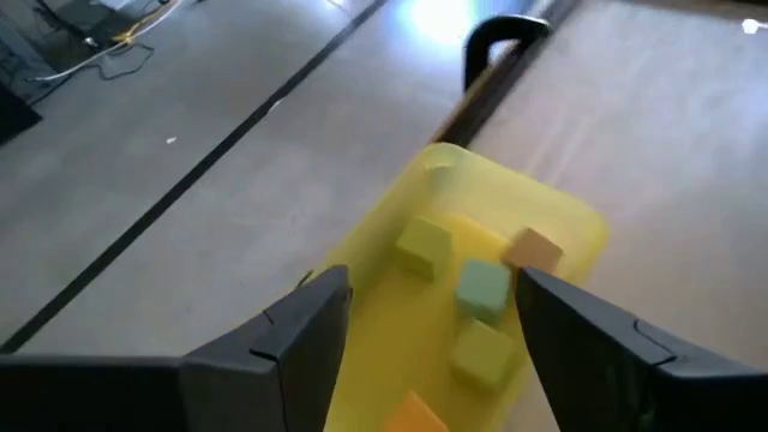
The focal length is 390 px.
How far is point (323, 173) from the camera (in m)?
1.492
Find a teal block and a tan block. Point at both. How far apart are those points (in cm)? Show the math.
Teal block: pixel (483, 288), depth: about 24.1 cm
Tan block: pixel (533, 251), depth: about 25.0 cm
Gap across the image: about 4.1 cm
Depth gap = 25.0 - 24.1 = 0.9 cm
Distance = sqrt(gap across the image^2 + depth gap^2) = sqrt(4.1^2 + 0.9^2) = 4.2 cm
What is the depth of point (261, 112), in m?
1.749
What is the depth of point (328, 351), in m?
0.086
